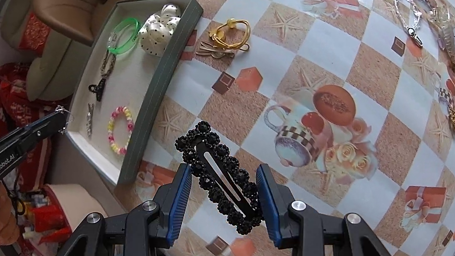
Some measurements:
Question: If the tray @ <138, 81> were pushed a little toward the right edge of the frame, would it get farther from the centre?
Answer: No

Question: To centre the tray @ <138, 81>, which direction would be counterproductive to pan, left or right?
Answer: Right

